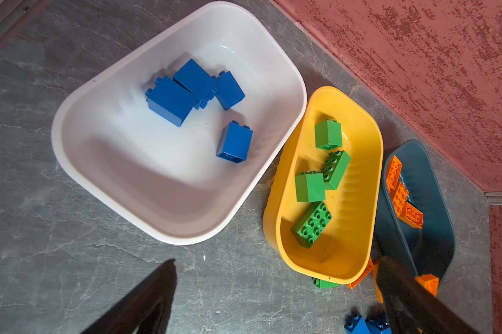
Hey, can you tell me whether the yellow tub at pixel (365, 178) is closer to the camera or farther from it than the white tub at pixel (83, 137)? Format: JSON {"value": "farther"}
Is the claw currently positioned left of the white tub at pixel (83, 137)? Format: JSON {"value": false}
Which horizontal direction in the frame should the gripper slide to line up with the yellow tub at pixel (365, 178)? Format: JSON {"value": "right"}
